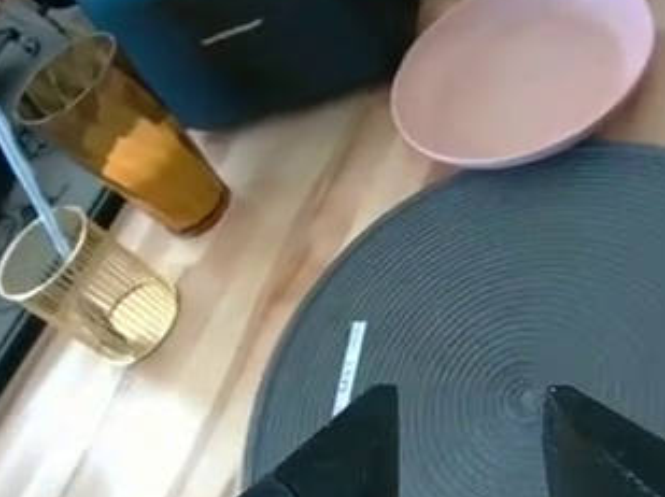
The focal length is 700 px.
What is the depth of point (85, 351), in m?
0.575
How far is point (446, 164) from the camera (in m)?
0.518
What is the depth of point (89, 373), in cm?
55.9
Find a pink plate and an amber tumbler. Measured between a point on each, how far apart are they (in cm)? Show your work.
Pink plate: at (524, 67), depth: about 53.9 cm
Amber tumbler: at (85, 104), depth: about 48.1 cm
Gap in the image plane: about 31.7 cm
Depth gap = 53.9 - 48.1 = 5.8 cm
Total distance = sqrt(gap in the image plane^2 + depth gap^2) = sqrt(31.7^2 + 5.8^2) = 32.2 cm
